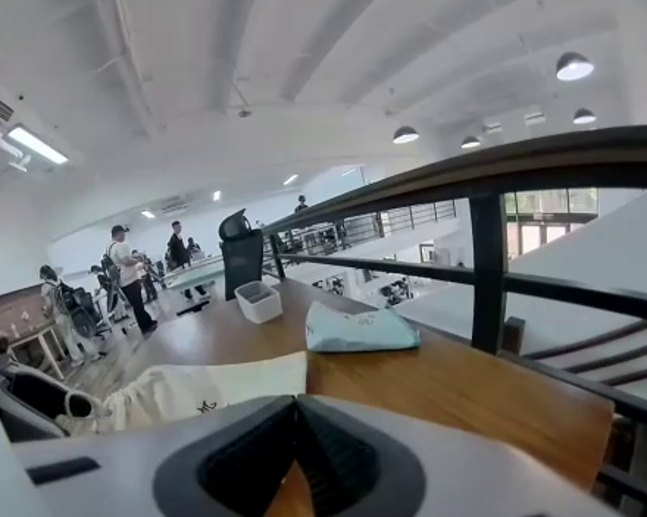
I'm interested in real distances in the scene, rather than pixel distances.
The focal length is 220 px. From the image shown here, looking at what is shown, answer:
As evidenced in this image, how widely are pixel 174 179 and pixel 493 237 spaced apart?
4.42m

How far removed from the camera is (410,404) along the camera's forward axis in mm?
220

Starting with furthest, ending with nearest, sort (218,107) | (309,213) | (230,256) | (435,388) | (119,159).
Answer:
(218,107), (119,159), (230,256), (309,213), (435,388)

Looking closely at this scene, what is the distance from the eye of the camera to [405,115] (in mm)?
4944

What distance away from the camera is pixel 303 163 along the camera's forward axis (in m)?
4.46

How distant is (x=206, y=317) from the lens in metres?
0.69

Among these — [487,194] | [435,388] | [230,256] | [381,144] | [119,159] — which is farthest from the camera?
[381,144]

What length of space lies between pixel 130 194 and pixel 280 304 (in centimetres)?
422.2

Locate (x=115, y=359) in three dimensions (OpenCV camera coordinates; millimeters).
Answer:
(-2679, 1254, 1949)

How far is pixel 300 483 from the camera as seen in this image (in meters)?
0.14

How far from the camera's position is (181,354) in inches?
17.33

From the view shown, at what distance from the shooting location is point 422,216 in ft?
19.16

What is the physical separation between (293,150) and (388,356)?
15.397ft

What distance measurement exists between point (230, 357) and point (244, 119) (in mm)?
4578

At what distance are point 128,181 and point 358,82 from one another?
4.56 meters

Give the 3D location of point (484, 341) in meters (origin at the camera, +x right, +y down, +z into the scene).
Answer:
(0.350, 0.167, 0.408)

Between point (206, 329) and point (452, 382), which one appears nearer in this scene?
point (452, 382)

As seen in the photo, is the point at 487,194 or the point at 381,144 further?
the point at 381,144

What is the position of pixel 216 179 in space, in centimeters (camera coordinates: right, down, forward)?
(-192.0, -149.5, 373.6)

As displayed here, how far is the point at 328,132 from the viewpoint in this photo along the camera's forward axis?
4.57m

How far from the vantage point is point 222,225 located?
1410mm

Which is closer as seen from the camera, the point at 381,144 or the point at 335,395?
the point at 335,395

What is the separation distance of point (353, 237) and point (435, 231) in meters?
2.18
